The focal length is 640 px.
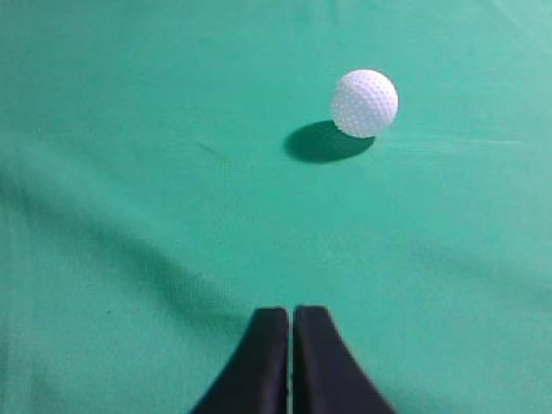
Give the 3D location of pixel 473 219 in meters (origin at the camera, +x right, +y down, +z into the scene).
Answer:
(0.096, 0.006, 0.310)

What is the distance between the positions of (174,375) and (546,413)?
141 millimetres

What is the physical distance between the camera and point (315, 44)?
16.47 inches

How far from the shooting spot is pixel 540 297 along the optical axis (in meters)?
0.280

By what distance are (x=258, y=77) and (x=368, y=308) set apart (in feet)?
0.577

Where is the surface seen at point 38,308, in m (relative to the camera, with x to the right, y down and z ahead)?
(-0.096, 0.041, 0.262)

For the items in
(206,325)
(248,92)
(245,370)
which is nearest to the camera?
(245,370)

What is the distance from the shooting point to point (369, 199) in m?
0.316

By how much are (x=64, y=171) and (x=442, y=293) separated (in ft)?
0.620

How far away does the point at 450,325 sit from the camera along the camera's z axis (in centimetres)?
26.8

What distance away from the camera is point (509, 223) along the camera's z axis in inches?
12.18

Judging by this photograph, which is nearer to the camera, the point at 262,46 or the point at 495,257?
the point at 495,257

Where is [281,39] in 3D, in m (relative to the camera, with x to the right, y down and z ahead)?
(0.004, -0.112, 0.422)

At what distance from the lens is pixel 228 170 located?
1.071 ft

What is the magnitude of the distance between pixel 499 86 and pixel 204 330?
0.247m

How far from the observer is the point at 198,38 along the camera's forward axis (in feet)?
1.362

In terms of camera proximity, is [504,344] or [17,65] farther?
[17,65]

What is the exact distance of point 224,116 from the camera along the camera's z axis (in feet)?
1.175

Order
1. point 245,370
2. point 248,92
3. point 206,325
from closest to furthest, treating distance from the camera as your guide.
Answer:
point 245,370 → point 206,325 → point 248,92

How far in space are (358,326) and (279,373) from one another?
17.7cm

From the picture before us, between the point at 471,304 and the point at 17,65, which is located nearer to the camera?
the point at 471,304

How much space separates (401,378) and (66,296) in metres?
0.139

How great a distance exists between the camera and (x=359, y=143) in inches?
13.59
